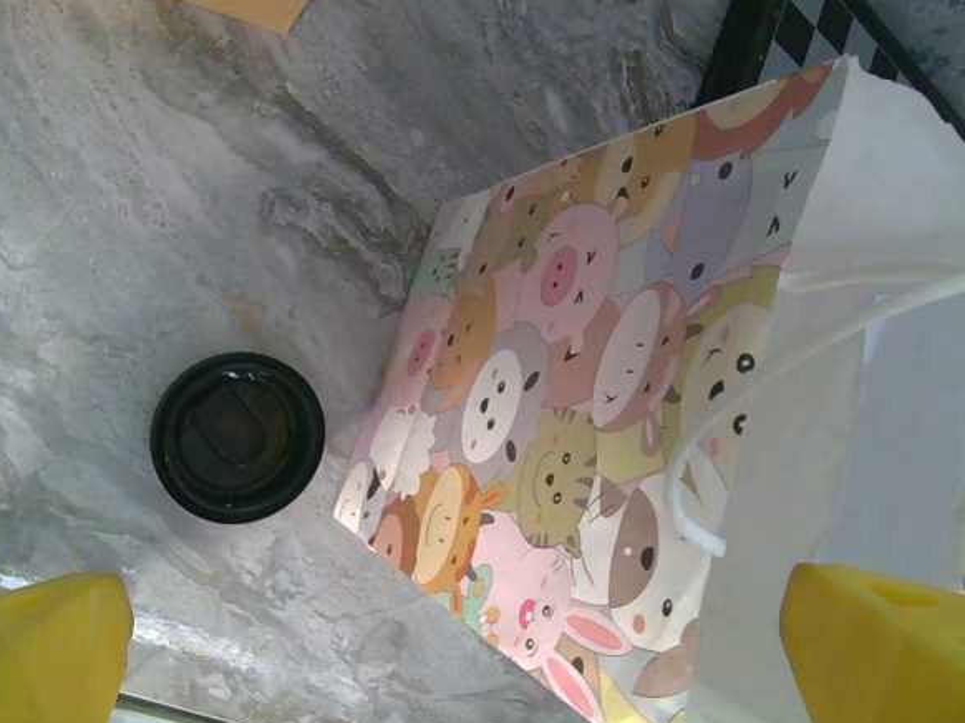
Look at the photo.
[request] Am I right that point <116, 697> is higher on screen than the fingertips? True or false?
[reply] False
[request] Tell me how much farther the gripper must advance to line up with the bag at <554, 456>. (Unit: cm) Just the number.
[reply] 13.4
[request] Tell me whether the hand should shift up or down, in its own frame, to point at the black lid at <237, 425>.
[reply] down
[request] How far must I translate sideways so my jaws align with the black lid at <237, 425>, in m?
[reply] left by 0.117
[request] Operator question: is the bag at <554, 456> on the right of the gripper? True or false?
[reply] True
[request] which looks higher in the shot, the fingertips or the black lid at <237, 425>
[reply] The black lid at <237, 425>
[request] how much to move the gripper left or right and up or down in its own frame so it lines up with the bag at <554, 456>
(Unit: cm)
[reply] right by 3.9; down by 6.5
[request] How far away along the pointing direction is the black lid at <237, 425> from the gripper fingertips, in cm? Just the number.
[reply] 23.9
